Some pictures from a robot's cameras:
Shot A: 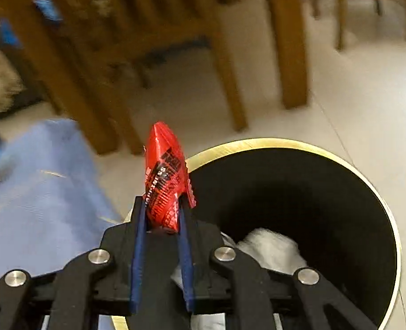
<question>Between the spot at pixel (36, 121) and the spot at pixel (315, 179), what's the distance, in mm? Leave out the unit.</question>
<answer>1501</answer>
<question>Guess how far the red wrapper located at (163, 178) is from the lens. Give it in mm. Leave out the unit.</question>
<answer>121</answer>
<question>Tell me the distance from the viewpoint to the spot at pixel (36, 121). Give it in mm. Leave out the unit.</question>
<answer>1314</answer>
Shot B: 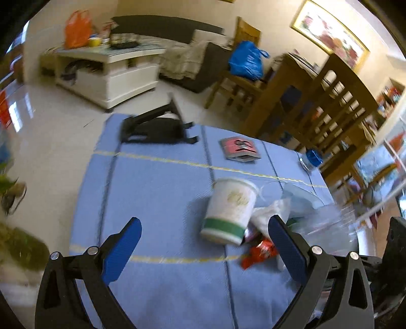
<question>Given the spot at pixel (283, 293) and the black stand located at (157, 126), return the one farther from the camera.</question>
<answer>black stand located at (157, 126)</answer>
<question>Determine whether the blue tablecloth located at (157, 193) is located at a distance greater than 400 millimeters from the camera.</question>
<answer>nope</answer>
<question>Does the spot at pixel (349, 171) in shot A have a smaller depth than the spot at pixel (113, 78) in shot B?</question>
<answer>yep</answer>
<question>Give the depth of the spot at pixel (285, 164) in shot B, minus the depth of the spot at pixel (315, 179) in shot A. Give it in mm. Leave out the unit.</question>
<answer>108</answer>
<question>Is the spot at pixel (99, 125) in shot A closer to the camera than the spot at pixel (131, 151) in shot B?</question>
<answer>nope</answer>
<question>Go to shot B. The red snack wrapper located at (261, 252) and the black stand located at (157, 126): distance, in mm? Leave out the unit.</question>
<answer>276</answer>
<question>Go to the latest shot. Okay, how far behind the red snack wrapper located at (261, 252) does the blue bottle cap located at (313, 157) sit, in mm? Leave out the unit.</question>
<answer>215</answer>
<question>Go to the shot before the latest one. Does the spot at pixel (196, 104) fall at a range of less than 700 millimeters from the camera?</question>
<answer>nope</answer>
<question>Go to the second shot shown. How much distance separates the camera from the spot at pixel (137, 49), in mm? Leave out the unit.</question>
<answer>760</answer>
